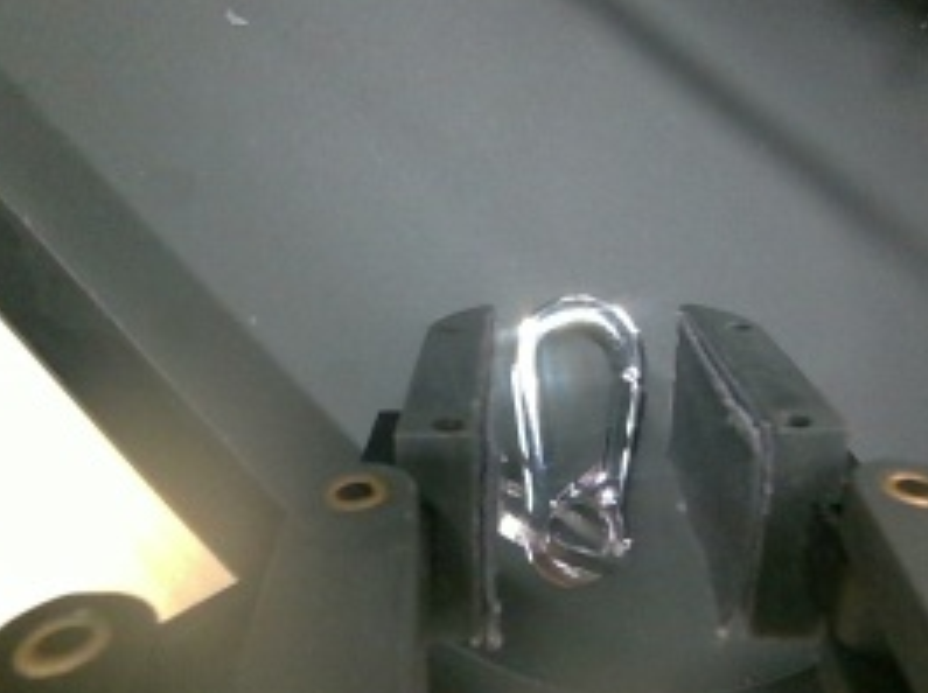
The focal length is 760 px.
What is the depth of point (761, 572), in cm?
7.9
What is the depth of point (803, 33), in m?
0.142
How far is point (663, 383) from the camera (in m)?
0.120
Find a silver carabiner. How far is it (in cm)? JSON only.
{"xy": [569, 533], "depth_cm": 11.8}
